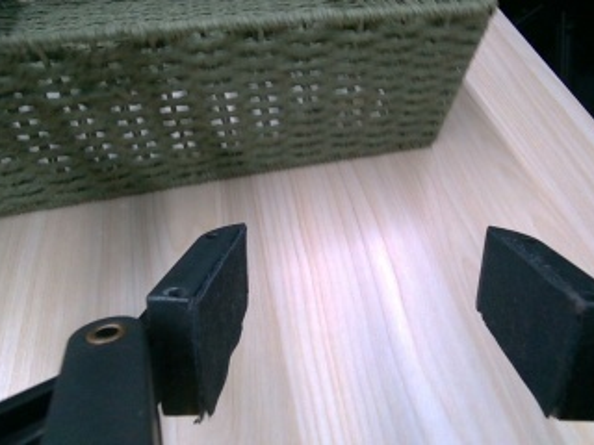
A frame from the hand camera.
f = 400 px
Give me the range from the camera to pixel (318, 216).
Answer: 28.0 cm
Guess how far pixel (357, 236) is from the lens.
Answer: 27.2 cm
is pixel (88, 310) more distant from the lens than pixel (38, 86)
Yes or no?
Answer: yes
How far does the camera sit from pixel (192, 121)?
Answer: 25.0 cm
